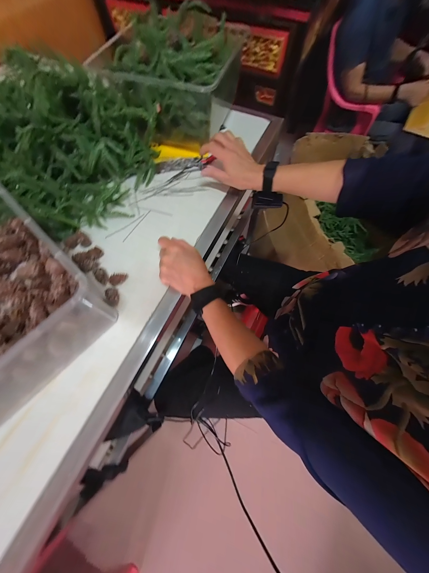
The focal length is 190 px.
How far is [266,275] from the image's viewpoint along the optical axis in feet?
1.965

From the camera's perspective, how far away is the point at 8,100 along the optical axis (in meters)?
0.368

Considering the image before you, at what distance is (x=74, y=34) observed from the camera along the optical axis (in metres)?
0.936

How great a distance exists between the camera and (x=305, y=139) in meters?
1.026

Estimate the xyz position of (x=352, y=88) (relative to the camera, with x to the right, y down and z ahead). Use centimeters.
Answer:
(69.0, -98.8, 97.2)

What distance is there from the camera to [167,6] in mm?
739

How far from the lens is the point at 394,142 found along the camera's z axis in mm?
954

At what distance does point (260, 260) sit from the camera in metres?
0.649

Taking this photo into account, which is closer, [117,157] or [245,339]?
[245,339]

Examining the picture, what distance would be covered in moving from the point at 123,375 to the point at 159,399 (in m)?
0.140

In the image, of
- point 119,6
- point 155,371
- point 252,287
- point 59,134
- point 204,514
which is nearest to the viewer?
point 59,134

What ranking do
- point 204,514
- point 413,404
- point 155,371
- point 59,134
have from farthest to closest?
point 204,514 > point 155,371 > point 59,134 > point 413,404

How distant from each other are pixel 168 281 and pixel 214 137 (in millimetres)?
327

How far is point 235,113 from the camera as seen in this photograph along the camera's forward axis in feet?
1.966

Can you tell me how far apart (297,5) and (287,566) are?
6.514ft

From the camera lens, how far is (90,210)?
1.325 ft

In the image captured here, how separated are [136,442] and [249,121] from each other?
101.2 cm

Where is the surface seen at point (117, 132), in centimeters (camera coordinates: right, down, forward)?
(-22.0, -34.7, 43.9)

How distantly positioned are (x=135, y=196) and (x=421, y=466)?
1.930 feet

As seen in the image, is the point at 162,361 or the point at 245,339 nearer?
the point at 245,339

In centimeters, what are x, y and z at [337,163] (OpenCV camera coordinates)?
(22.8, -22.7, 36.0)

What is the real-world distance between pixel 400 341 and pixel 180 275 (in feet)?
0.992

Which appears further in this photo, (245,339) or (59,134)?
(59,134)
